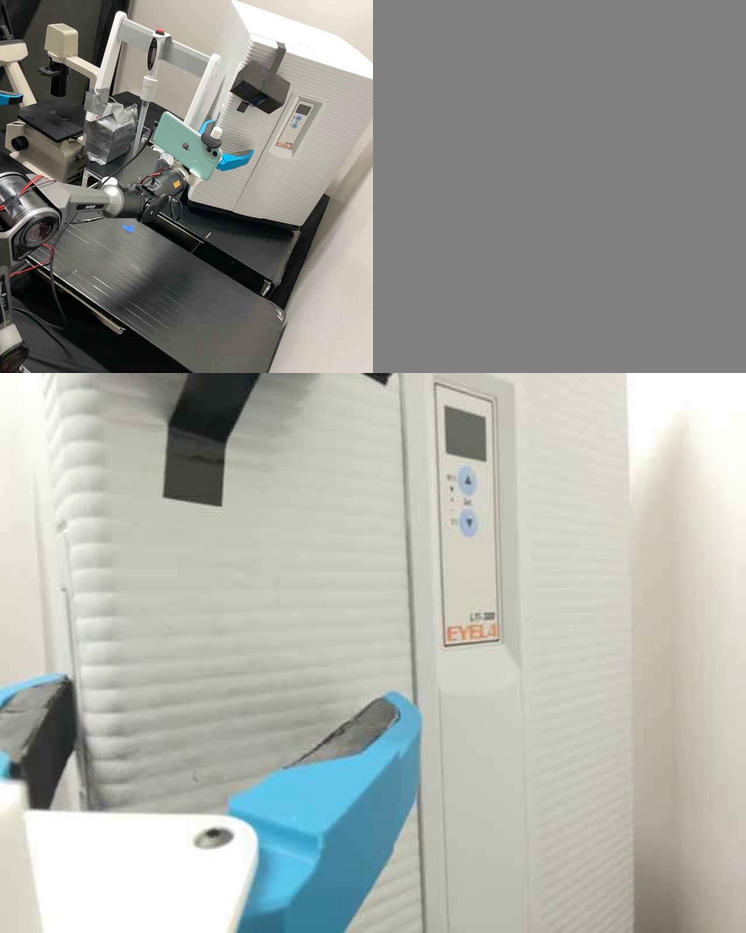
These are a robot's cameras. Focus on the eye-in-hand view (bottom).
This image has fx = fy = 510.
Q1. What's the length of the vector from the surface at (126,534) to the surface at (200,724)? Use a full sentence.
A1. The distance separating the surface at (126,534) and the surface at (200,724) is roughly 0.05 m.

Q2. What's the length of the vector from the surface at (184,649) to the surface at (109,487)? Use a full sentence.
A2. The distance separating the surface at (184,649) and the surface at (109,487) is roughly 0.04 m.

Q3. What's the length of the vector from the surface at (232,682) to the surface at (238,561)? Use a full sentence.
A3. The distance separating the surface at (232,682) and the surface at (238,561) is roughly 0.03 m.

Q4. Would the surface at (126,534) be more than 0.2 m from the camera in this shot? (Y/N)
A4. N

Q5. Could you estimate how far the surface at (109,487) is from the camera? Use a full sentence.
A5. Measured from the camera, the surface at (109,487) is 0.11 m away.

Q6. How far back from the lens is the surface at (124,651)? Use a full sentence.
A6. The distance from the camera to the surface at (124,651) is 0.11 m.

